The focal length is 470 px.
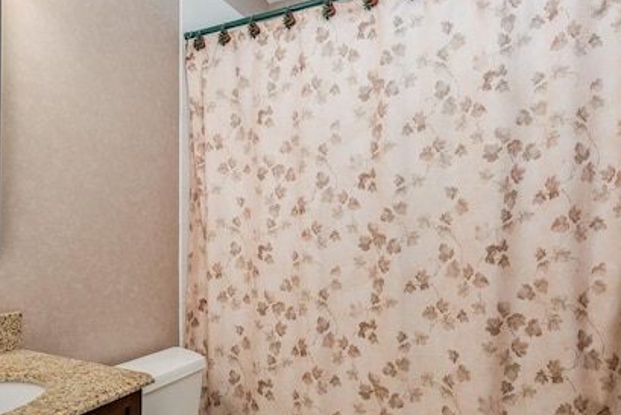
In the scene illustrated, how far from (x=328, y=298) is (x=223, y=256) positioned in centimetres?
47

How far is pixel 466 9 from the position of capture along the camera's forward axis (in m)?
1.62

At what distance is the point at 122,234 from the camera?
161 centimetres

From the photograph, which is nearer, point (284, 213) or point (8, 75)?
point (8, 75)

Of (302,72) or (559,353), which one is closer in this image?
(559,353)

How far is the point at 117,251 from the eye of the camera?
1.59 metres

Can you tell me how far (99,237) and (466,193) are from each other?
123 cm

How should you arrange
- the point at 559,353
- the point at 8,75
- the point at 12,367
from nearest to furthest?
the point at 12,367 < the point at 8,75 < the point at 559,353

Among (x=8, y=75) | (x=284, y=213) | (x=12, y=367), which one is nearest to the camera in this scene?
(x=12, y=367)

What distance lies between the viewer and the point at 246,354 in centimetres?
184

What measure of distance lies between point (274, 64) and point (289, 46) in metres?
0.09

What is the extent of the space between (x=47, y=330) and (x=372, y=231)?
1123mm

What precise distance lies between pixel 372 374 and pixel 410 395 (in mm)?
138

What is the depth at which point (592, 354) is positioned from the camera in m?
1.47

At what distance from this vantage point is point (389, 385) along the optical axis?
1.64m

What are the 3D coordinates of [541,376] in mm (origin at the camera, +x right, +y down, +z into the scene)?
(688, 516, 1501)

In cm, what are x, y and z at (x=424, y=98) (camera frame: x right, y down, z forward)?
(37, -36, 165)

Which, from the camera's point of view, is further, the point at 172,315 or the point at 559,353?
the point at 172,315

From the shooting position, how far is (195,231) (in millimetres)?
1972

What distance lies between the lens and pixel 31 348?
127 cm

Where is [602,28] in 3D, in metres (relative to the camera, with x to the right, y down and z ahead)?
(0.81, -0.50, 1.49)

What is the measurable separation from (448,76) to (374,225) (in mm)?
542

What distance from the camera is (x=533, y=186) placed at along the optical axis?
60.4 inches
